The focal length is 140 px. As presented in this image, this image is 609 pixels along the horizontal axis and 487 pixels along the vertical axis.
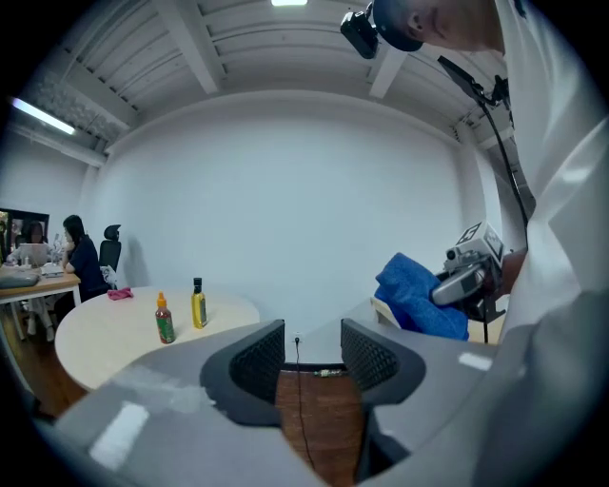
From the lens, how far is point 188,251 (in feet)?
3.40

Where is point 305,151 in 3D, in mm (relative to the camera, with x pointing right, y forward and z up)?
(-10, 1102, 794)

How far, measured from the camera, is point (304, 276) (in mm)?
1081

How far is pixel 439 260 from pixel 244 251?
1.82 m

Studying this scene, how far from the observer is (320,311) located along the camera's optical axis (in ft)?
3.54

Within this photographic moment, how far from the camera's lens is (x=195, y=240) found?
3.418ft

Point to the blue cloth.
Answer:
[417, 295]

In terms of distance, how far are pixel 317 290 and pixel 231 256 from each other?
0.73 metres

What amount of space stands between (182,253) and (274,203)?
3.080 ft

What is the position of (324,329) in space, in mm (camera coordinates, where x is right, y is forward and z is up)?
(139, 1078, -704)

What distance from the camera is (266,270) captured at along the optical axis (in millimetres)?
1069

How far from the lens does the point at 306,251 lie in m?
1.09

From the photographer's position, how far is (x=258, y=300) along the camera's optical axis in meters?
1.06

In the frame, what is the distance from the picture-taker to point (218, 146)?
41.93 inches

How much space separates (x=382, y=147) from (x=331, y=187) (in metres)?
0.70
